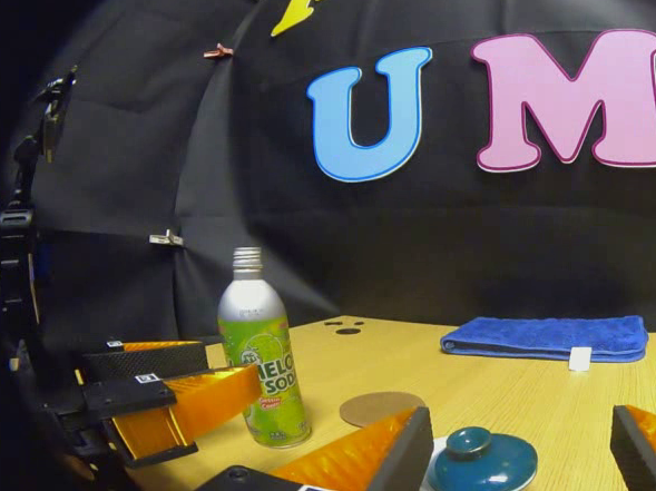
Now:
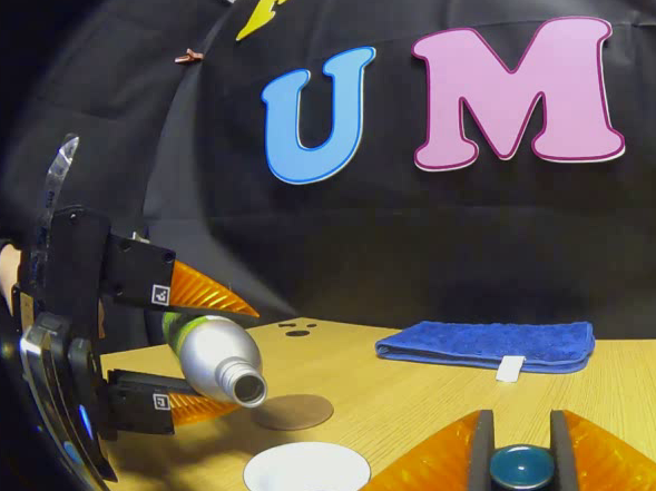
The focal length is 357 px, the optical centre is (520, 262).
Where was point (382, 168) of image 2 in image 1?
[440, 168]
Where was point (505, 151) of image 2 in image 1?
[566, 155]
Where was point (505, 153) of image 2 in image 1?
[566, 156]
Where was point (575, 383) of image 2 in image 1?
[641, 371]
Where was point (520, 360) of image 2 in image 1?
[588, 351]
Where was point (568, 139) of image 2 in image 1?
[626, 145]
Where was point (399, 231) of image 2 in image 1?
[457, 229]
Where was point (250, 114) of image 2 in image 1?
[293, 111]
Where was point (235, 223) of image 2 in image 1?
[275, 220]
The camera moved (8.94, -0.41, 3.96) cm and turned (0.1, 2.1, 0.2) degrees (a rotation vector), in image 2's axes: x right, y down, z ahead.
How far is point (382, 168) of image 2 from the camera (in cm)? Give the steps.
Same point in image 1: (440, 168)
Lens distortion: too large to triangulate
Estimated depth ≈ 69.3 cm
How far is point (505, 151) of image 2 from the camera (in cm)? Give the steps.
Same point in image 1: (566, 155)
Lens distortion: too large to triangulate
Estimated depth ≈ 62.6 cm
